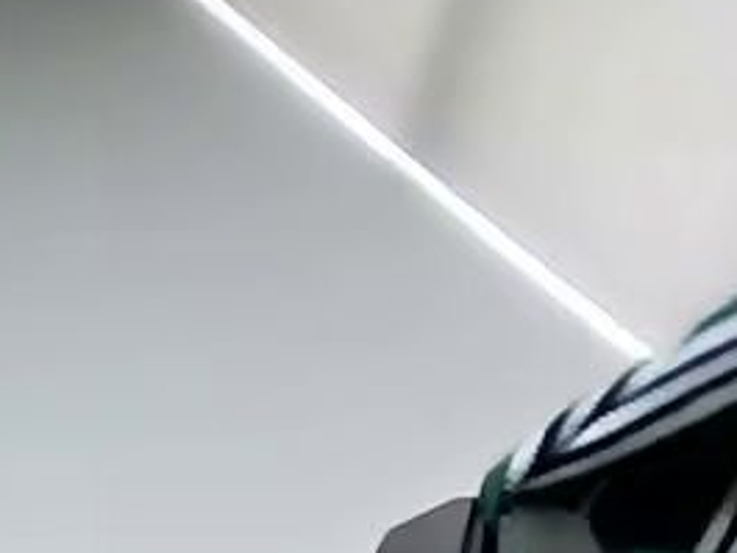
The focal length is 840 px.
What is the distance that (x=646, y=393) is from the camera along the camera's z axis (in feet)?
0.305

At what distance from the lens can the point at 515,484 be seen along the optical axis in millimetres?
89

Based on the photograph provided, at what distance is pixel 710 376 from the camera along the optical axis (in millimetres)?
94

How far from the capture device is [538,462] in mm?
91

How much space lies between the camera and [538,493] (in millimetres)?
91

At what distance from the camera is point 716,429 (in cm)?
9.4

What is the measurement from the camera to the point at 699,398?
0.306 ft

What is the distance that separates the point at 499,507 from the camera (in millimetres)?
85
